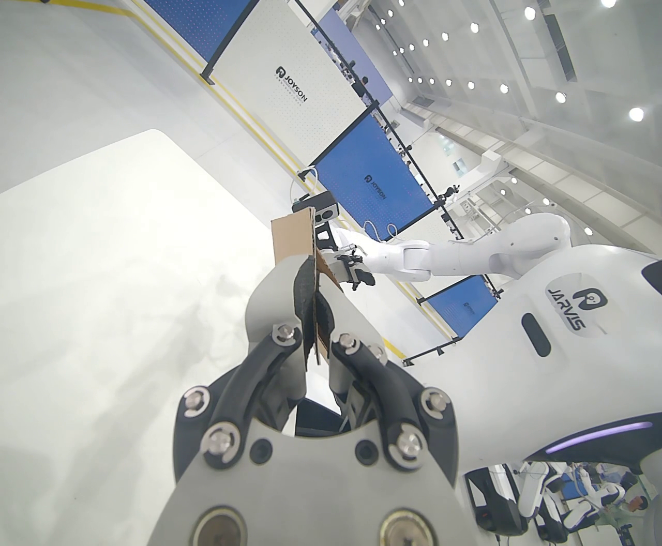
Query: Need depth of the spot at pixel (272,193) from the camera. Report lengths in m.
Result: about 2.308 meters
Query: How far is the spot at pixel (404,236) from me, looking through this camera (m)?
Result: about 3.573 meters
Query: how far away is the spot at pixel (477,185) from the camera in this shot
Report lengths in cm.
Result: about 563.8 centimeters
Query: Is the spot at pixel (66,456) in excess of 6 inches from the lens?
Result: yes
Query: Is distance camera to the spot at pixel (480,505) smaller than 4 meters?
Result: yes
